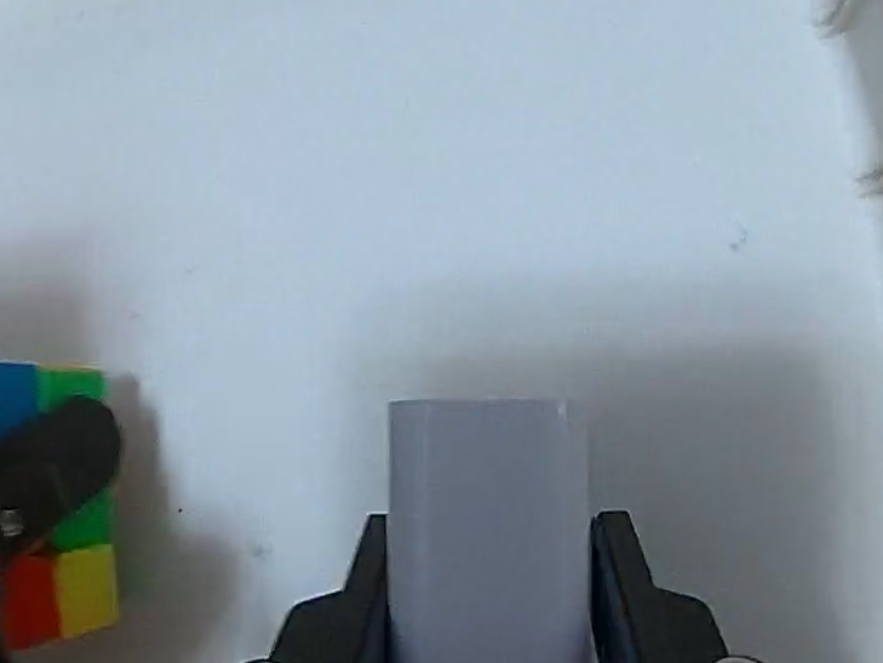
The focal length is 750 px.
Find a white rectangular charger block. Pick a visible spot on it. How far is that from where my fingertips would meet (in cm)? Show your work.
Where the fingertips would meet: at (507, 552), depth ~ 12.9 cm
White rectangular charger block: at (485, 480), depth ~ 9.5 cm
Forward = object depth - fingertip depth = 9.5 - 12.9 = -3.4 cm
Right of the fingertips ~ -0.3 cm
Down from the fingertips ~ -1.9 cm
Straight-line distance = sqrt(forward**2 + right**2 + down**2) = sqrt((-3.4)**2 + (-0.3)**2 + (-1.9)**2) = 3.9 cm
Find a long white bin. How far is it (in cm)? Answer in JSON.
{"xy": [403, 47], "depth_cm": 15.4}
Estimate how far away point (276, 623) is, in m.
0.137
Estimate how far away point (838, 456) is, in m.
0.129
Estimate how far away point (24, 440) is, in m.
0.109
